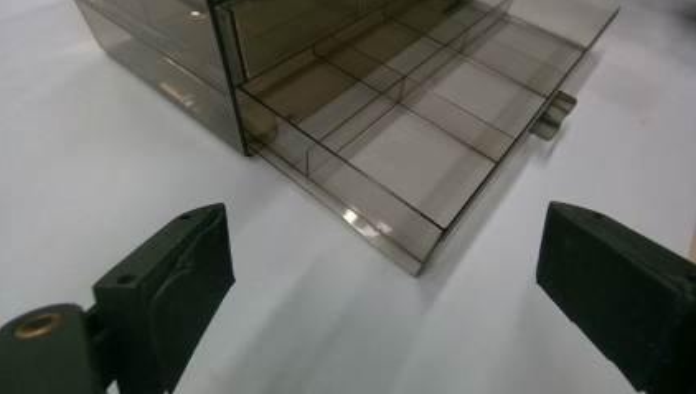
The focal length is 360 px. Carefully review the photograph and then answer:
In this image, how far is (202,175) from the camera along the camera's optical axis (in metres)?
0.165

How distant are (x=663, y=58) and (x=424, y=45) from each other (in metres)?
0.178

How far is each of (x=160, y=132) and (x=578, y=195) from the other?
21.0 cm

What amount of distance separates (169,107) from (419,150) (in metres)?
0.134

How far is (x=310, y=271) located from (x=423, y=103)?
120 mm

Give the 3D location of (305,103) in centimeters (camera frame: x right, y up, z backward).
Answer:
(-2.3, 5.2, -19.7)

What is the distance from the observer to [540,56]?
0.247m

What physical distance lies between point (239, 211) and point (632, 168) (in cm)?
20.3

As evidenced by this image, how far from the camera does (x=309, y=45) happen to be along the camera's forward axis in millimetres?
164

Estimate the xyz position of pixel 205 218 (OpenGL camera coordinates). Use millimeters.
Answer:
(-32, -5, -80)

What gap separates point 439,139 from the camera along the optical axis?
0.191 meters

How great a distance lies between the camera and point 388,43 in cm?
23.9

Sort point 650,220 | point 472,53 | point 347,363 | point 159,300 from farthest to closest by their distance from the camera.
point 472,53, point 650,220, point 347,363, point 159,300

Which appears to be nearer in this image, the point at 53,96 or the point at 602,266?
the point at 602,266

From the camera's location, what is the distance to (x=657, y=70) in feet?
0.814

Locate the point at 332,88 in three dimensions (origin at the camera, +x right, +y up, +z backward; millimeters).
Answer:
(-9, 63, -207)

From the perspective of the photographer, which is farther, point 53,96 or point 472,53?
point 472,53

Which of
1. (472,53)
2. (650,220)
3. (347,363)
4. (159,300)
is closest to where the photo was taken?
(159,300)

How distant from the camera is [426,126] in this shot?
196 mm

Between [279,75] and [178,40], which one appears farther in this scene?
[279,75]

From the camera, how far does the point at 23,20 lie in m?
0.223

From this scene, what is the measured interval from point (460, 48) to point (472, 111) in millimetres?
64

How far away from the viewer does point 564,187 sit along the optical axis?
0.178 meters
